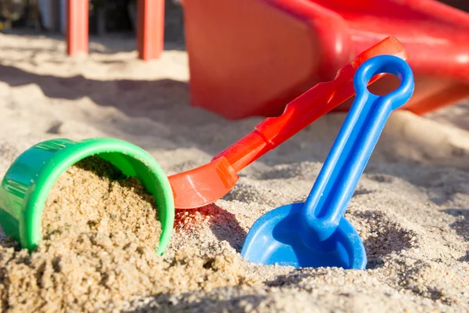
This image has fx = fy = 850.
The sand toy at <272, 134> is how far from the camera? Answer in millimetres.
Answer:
653
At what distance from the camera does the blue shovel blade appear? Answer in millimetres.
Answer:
611
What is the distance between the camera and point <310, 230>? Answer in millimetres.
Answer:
602
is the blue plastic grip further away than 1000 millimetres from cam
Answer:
no
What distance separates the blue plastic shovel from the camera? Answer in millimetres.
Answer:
613
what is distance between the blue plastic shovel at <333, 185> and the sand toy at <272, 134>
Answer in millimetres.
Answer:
70
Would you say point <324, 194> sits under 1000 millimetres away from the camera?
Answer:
yes
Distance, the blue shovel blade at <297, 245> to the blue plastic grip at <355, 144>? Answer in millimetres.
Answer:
85
